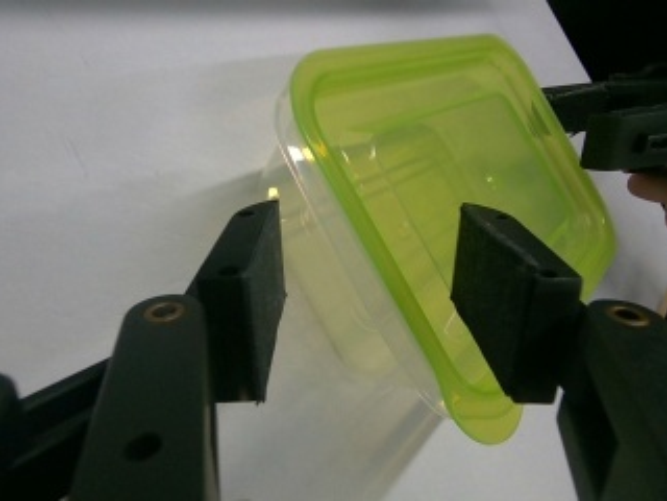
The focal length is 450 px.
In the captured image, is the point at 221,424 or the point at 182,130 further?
the point at 182,130

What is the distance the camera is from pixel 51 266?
112 mm

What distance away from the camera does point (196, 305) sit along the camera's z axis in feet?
0.245

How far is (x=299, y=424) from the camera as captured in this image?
0.137m

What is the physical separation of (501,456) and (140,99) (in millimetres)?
191

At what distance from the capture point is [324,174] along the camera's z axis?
0.110 meters

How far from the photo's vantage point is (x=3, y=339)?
10.2 centimetres

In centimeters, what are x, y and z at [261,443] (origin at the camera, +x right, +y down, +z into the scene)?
(-2.0, 5.5, 12.8)

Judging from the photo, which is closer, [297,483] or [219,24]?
[297,483]

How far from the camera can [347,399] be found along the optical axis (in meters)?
0.150

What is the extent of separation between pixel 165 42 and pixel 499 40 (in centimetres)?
13.8

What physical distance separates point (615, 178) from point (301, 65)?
14.47 inches

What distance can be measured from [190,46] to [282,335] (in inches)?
4.22

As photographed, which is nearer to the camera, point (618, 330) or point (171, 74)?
point (618, 330)

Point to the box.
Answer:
(440, 209)

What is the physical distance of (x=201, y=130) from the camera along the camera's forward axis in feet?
0.501

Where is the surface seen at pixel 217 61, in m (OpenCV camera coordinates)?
(-0.043, -0.070, 0.167)

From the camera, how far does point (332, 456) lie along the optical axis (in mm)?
140
